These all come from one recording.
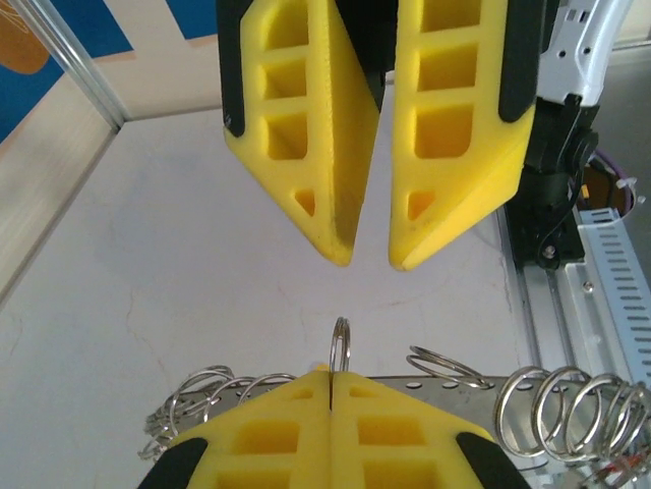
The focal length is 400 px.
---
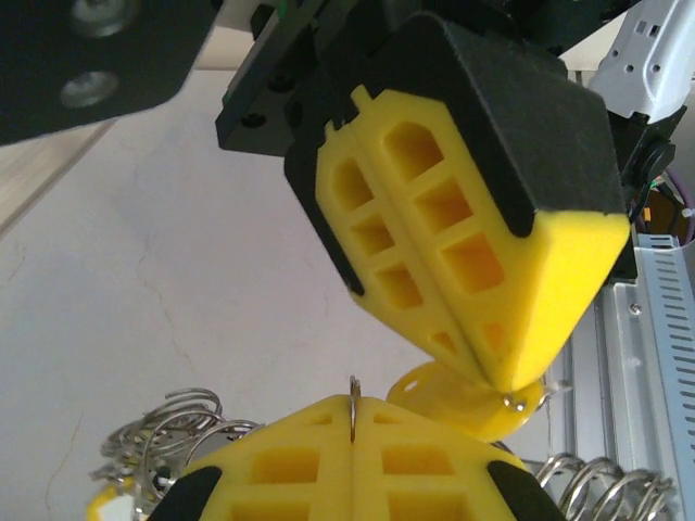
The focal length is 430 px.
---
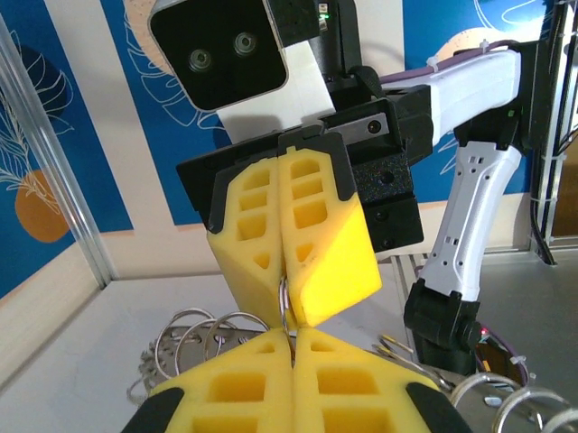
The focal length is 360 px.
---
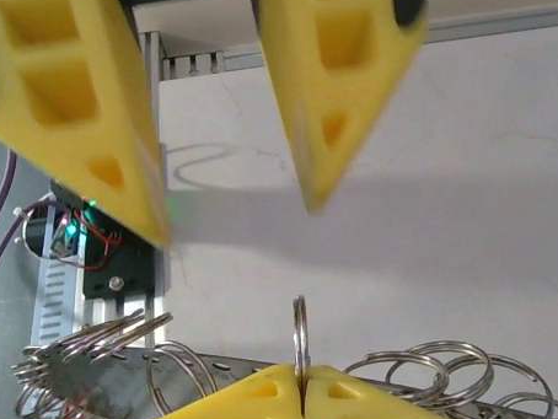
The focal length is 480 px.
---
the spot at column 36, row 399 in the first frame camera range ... 486 mm
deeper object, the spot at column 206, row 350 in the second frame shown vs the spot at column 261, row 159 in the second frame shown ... the spot at column 261, row 159 in the second frame shown
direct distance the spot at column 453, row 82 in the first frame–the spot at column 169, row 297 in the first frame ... 518 mm
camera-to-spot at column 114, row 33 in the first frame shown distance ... 722 mm
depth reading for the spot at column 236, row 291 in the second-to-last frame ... 112 mm
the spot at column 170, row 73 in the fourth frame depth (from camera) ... 689 mm
